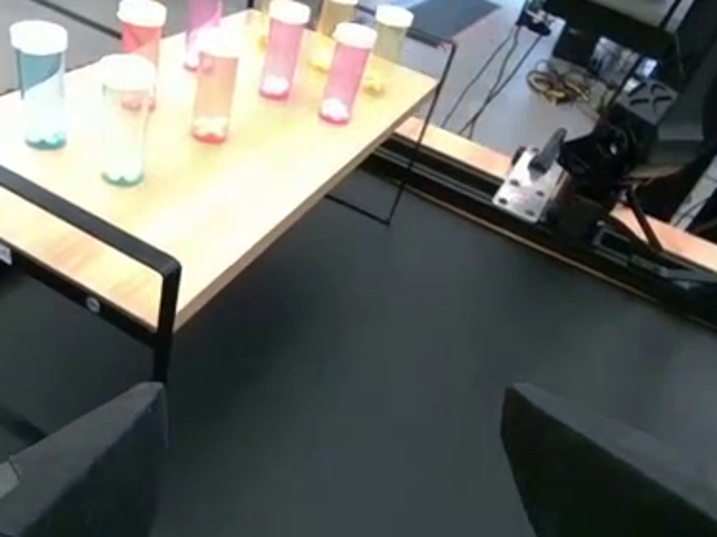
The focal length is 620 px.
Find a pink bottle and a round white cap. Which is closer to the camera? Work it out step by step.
Pink bottle: pixel (287, 10), depth ≈ 41.7 cm
Round white cap: pixel (142, 10), depth ≈ 36.7 cm
Depths: 36.7 < 41.7
Closer to the camera: round white cap
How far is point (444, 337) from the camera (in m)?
0.52
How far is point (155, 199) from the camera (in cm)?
33.2
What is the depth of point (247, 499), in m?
0.38
